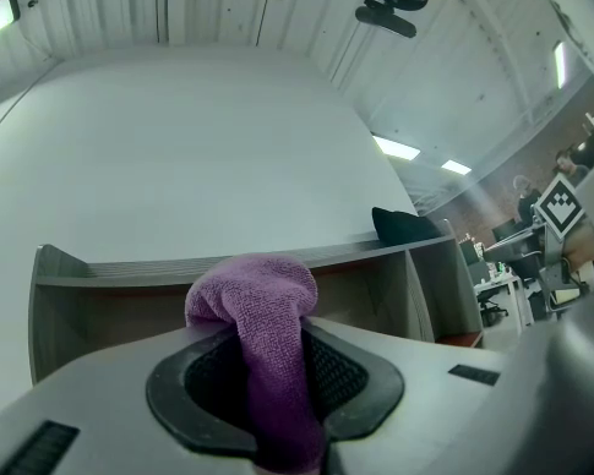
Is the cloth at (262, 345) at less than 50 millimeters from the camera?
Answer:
No
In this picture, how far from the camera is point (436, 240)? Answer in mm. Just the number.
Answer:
403
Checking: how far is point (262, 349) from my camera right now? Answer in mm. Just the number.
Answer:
79
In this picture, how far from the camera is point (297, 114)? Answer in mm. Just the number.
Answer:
659
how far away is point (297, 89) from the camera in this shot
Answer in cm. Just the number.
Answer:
76.6
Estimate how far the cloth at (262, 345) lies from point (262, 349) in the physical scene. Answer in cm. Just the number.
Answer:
0.2
